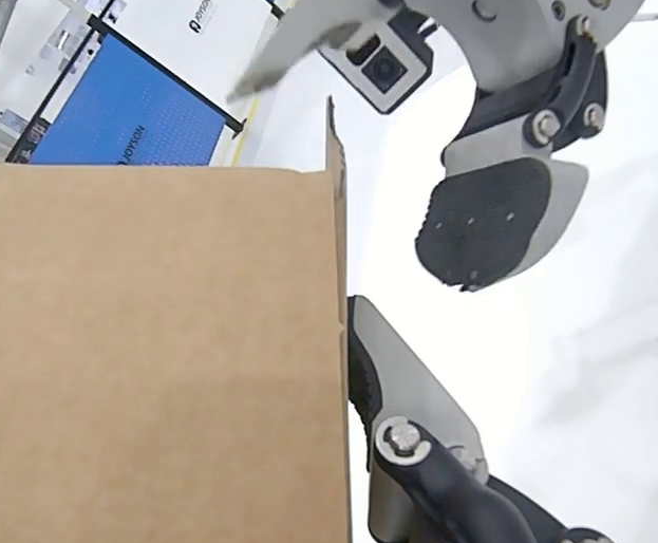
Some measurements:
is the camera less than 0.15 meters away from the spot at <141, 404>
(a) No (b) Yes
b
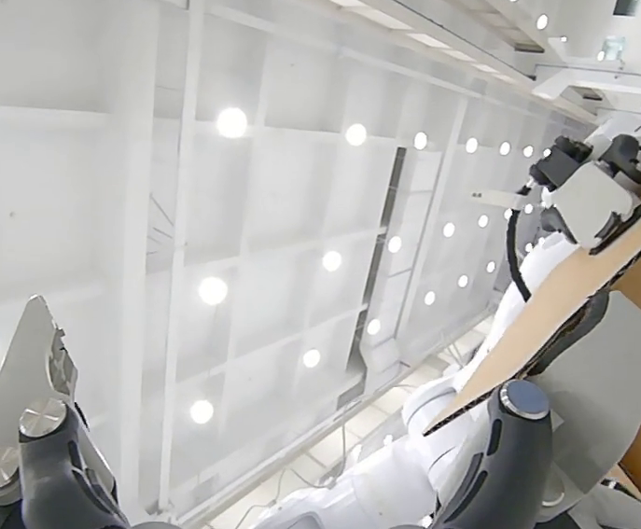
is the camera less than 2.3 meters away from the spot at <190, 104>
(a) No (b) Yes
a
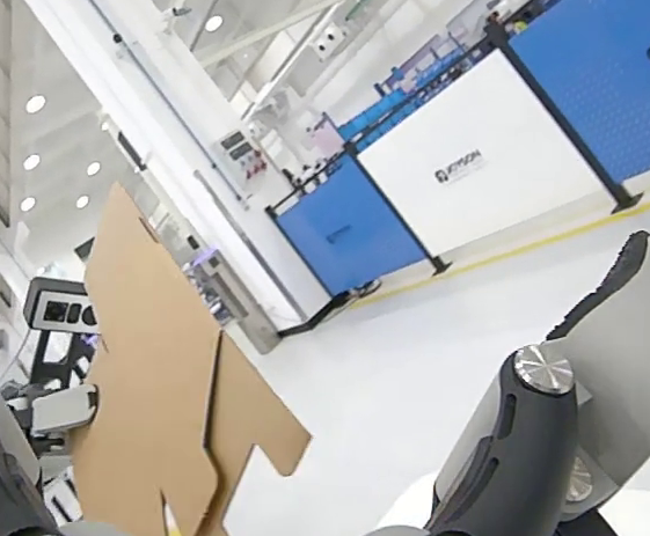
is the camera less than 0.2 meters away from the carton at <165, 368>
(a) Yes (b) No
b
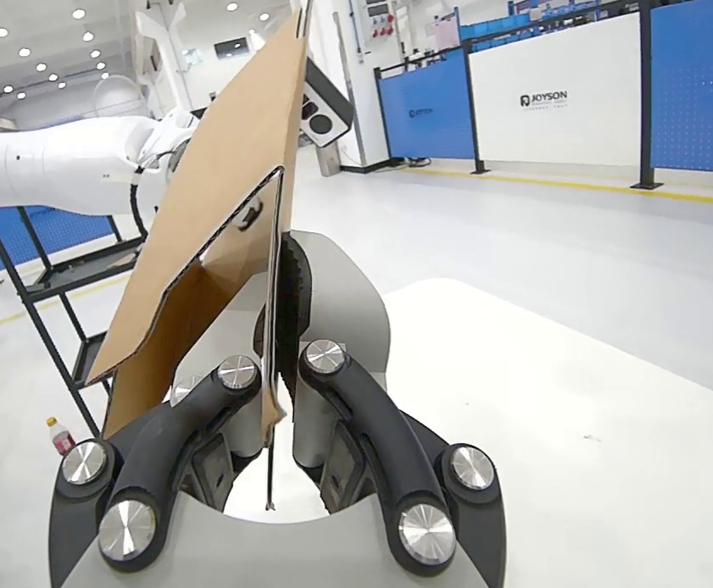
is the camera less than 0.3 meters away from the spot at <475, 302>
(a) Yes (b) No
b
